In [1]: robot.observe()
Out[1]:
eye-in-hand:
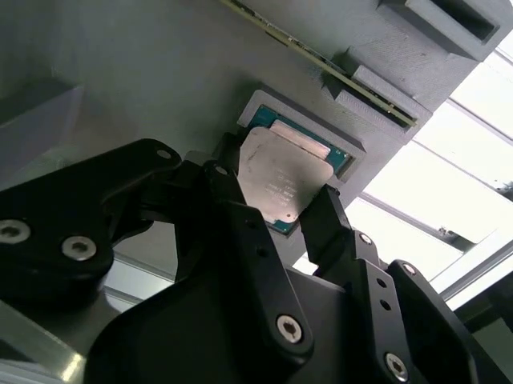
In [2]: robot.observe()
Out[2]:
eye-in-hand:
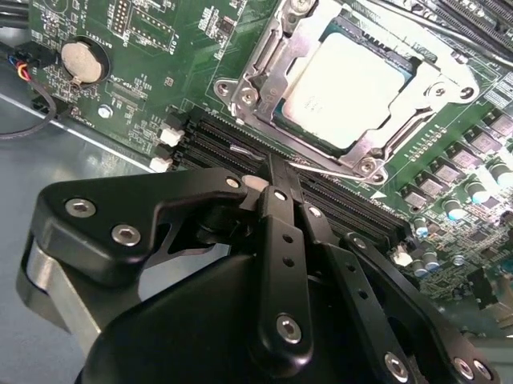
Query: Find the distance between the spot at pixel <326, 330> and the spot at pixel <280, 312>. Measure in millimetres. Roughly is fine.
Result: 19 millimetres
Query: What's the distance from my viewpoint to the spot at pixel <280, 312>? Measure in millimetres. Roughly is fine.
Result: 67 millimetres
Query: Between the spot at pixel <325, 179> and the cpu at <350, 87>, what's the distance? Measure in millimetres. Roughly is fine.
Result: 57 millimetres
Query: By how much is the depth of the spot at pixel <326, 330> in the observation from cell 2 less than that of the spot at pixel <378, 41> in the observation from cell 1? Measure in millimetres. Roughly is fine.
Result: 48 millimetres
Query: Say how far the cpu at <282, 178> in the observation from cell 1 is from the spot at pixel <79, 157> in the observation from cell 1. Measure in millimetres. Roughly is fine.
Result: 105 millimetres
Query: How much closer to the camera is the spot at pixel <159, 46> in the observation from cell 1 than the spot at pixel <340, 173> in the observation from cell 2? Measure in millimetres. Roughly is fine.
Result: 41 millimetres
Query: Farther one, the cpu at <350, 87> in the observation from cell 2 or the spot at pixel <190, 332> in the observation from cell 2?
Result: the cpu at <350, 87> in the observation from cell 2
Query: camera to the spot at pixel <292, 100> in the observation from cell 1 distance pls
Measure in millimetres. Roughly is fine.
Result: 142 millimetres
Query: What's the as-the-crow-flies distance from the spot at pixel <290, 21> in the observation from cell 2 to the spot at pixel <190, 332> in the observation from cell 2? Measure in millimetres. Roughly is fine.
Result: 120 millimetres
